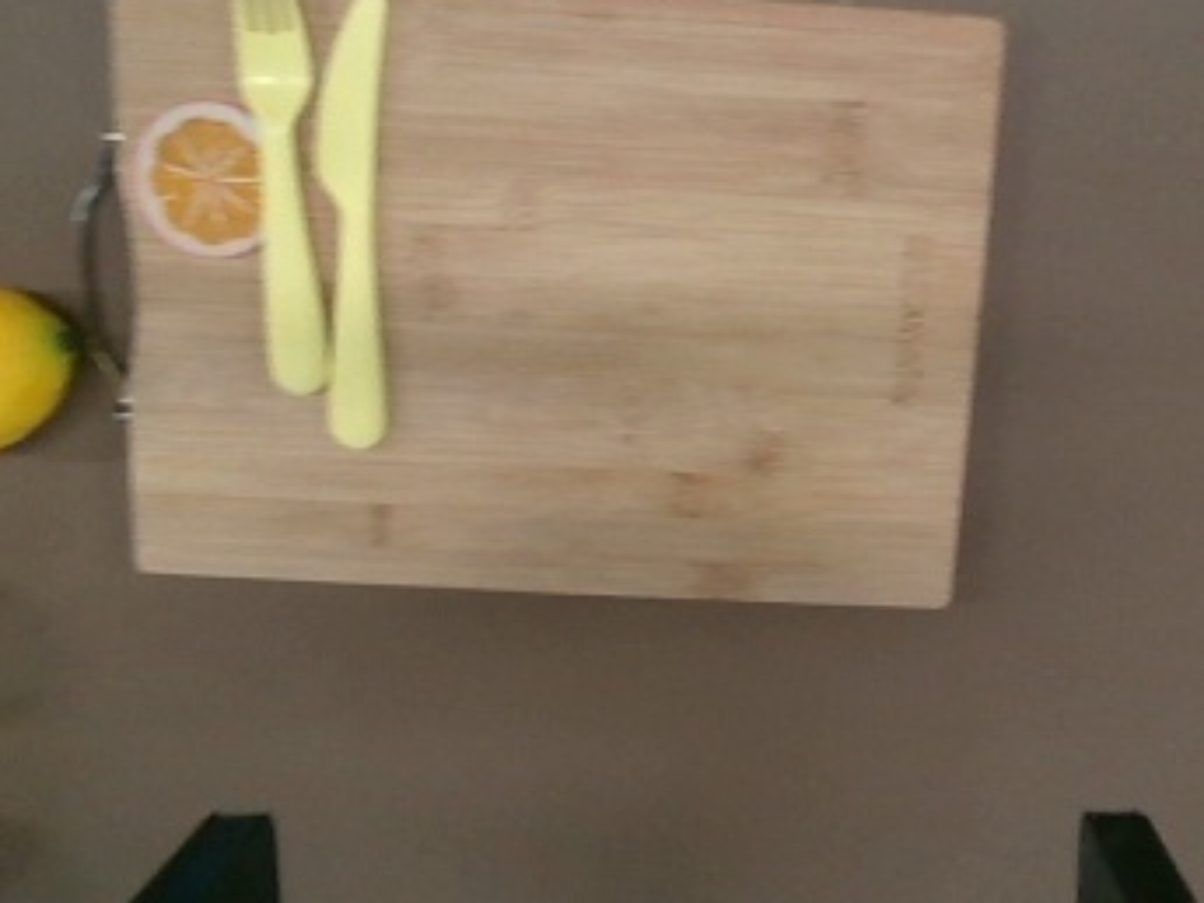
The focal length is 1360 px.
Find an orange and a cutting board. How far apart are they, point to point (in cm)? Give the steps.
Orange: at (201, 148), depth ≈ 49.8 cm
Cutting board: at (680, 229), depth ≈ 51.6 cm
Difference across the image ≈ 17.8 cm
Depth difference = 51.6 − 49.8 = 1.8 cm
Distance = √(difference across the image² + depth difference²) = √(17.8² + 1.8²) = 17.9 cm
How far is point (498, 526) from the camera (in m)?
0.539
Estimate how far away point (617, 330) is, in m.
0.524
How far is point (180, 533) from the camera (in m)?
0.533
